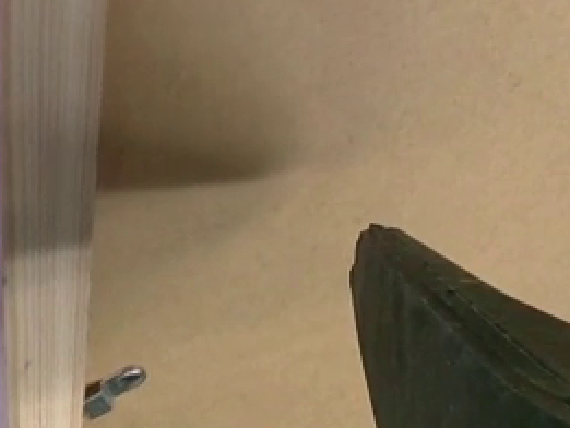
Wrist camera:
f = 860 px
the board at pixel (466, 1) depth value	6.7 inches.
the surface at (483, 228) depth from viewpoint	8.7 inches.
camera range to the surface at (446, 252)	8.7 inches.
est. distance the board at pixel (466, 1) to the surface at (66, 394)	4.3 inches.
